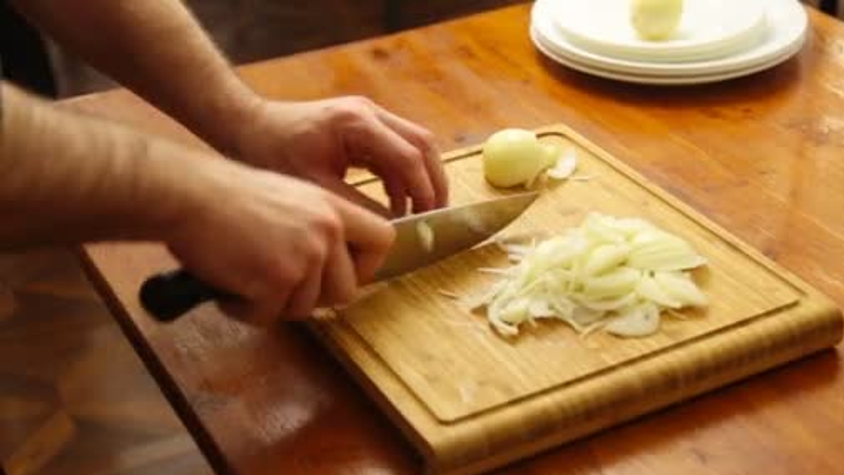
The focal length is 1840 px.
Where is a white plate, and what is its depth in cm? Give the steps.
Pixel: (657, 77)
Edges: (533, 44), (794, 54)
Size in pixels = sqrt((794 - 533)^2 + (54 - 44)^2) = 261 px
Physical size ≈ 25.4 cm
Distance = focal length * physical size / size in pixels = 1840 * 25.4 / 261 = 179.1 cm
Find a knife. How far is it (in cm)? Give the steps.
Pixel: (400, 260)
Edges: (142, 303), (533, 199)
Size in pixels = sqrt((533 - 142)^2 + (303 - 199)^2) = 405 px
Physical size ≈ 31.5 cm
Distance = focal length * physical size / size in pixels = 1840 * 31.5 / 405 = 143.1 cm
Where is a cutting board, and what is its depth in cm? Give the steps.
Pixel: (554, 362)
Edges: (343, 362), (824, 296)
Size in pixels = sqrt((824 - 343)^2 + (362 - 296)^2) = 486 px
Physical size ≈ 35.9 cm
Distance = focal length * physical size / size in pixels = 1840 * 35.9 / 486 = 135.9 cm
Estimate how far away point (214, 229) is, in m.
1.272
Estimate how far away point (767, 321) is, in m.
1.383
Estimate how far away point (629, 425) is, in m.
1.341
